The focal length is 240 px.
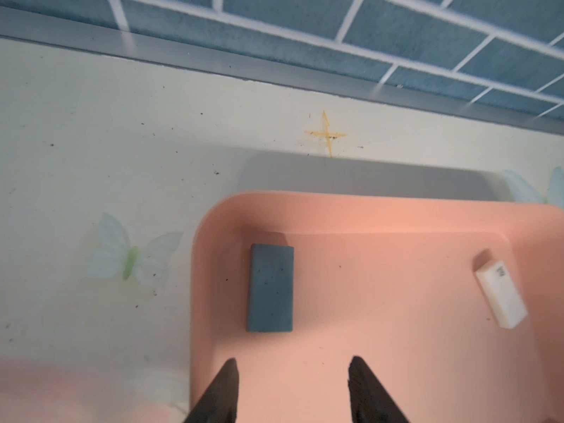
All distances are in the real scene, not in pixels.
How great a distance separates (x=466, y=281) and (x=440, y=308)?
35 millimetres

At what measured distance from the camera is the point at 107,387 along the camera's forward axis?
10.8cm

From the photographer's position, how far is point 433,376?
147mm

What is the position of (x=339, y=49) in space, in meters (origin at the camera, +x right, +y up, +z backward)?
(0.047, 0.122, -0.198)

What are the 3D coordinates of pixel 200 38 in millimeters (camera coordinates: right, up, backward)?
(-60, 119, -187)

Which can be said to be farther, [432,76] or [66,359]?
[432,76]

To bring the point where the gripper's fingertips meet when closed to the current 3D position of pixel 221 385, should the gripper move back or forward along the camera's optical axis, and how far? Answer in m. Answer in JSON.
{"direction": "back", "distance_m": 0.017}

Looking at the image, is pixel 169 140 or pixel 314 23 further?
pixel 314 23

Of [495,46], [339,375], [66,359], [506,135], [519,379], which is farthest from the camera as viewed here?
[506,135]

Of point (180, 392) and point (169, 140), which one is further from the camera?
point (169, 140)

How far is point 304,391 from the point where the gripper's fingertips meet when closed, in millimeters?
50

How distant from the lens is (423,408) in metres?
0.139

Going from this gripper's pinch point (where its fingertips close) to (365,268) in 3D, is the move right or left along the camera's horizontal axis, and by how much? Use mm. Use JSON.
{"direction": "right", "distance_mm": 52}

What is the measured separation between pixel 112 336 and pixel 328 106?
0.631ft

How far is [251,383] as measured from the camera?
0.394 ft

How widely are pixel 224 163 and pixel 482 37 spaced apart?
22.8 cm

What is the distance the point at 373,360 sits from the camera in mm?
139

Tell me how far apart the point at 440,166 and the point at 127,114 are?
0.236m

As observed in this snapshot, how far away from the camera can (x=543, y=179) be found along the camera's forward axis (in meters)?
0.237

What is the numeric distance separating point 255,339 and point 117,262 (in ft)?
0.264

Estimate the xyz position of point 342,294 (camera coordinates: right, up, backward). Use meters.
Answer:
(0.039, -0.050, -0.146)

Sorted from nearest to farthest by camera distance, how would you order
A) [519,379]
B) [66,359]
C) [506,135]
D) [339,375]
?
[66,359] < [339,375] < [519,379] < [506,135]

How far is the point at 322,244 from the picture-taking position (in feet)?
0.499

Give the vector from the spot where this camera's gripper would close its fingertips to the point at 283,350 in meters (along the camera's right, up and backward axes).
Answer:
(-0.004, -0.017, -0.036)

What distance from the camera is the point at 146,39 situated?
179 millimetres

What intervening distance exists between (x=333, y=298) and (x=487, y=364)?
0.133 m

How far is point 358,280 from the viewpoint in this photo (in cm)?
15.1
